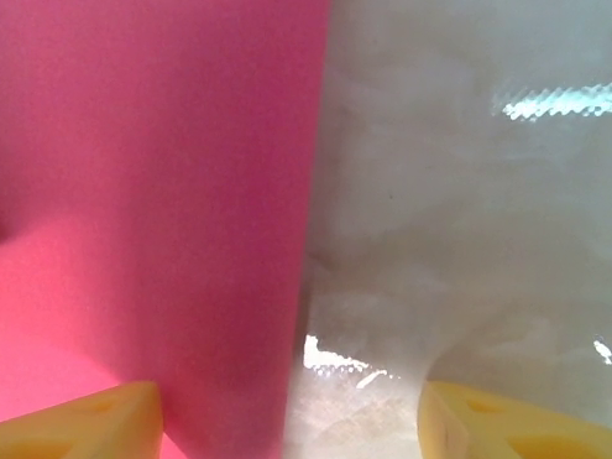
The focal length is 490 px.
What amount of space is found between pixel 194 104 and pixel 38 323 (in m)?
0.06

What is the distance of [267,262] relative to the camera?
0.09 meters

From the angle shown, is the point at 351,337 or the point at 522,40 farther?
the point at 351,337

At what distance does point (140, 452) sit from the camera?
0.08m

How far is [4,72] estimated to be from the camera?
0.08m

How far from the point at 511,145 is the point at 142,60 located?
0.198 feet

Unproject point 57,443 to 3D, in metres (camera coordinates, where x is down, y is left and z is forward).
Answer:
(0.031, 0.036, 0.069)

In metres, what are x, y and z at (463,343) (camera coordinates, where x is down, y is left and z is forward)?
(0.020, -0.028, 0.088)

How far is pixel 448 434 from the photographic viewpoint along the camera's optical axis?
0.08m

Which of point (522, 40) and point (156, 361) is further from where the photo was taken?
point (156, 361)

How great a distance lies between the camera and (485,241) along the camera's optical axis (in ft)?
0.27

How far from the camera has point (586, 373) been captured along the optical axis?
0.284 feet

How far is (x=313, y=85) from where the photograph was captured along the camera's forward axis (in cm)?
7.6

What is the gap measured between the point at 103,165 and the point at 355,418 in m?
0.07

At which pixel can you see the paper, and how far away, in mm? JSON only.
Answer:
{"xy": [115, 104], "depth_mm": 81}

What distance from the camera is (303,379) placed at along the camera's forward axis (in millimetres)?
96

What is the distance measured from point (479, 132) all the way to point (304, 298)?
41mm
